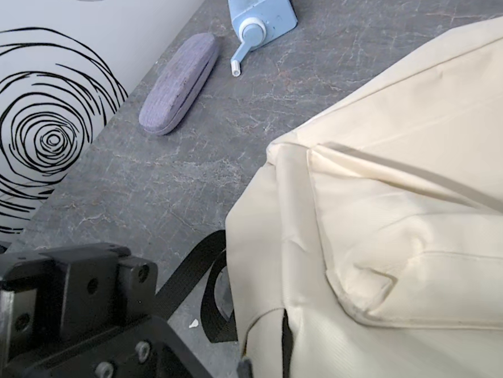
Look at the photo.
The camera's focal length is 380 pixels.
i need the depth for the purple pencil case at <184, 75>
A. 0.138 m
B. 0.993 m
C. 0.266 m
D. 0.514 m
D
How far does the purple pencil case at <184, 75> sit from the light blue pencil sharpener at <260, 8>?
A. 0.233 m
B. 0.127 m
B
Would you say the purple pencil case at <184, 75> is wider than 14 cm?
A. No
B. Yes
A
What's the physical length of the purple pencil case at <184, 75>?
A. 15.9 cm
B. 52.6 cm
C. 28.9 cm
A
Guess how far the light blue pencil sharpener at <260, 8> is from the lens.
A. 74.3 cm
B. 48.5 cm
B
